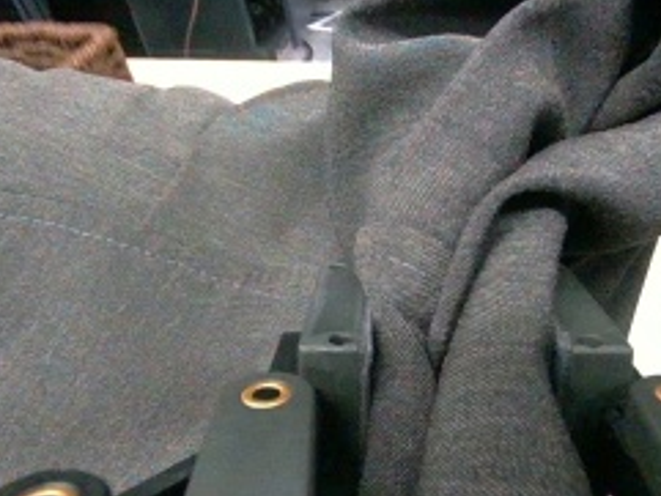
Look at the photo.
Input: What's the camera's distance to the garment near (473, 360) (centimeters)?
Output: I'd say 7.3cm.
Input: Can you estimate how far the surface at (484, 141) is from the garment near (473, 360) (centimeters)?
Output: roughly 3.7cm
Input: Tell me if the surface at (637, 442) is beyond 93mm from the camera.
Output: No.
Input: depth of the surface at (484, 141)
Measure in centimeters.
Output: Looks like 9.2cm.
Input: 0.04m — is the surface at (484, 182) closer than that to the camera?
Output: No.
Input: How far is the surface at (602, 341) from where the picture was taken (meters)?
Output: The surface at (602, 341) sits about 0.069m away.
